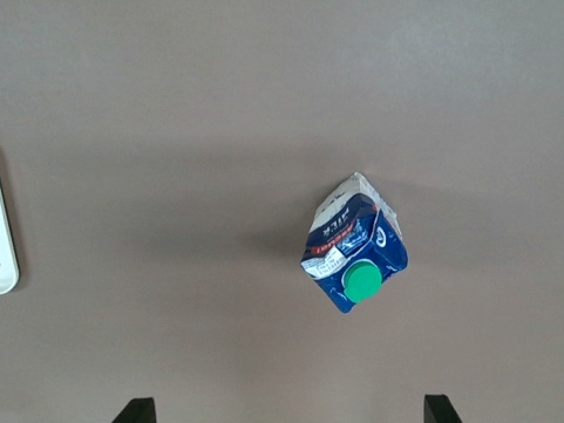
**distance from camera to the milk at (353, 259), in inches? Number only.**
14.9

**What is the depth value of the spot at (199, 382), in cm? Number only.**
66.5

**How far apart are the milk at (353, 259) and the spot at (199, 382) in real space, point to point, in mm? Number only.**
400

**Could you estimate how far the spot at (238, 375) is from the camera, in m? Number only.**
0.652

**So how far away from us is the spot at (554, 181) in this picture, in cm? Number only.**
52.3

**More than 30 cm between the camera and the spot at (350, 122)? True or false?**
True.

